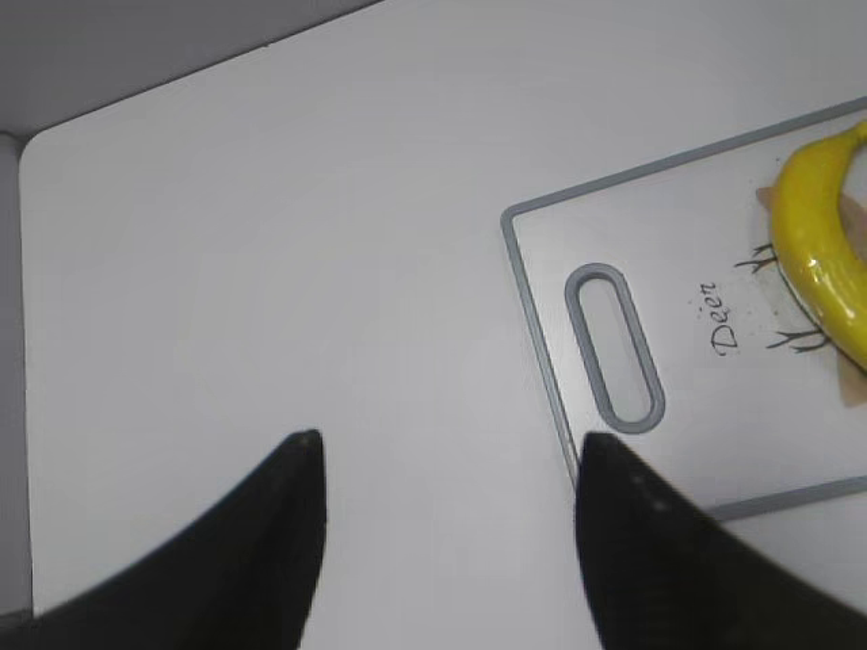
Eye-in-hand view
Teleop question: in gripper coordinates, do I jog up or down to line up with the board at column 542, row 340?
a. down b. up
a
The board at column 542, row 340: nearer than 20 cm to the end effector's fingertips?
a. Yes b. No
b
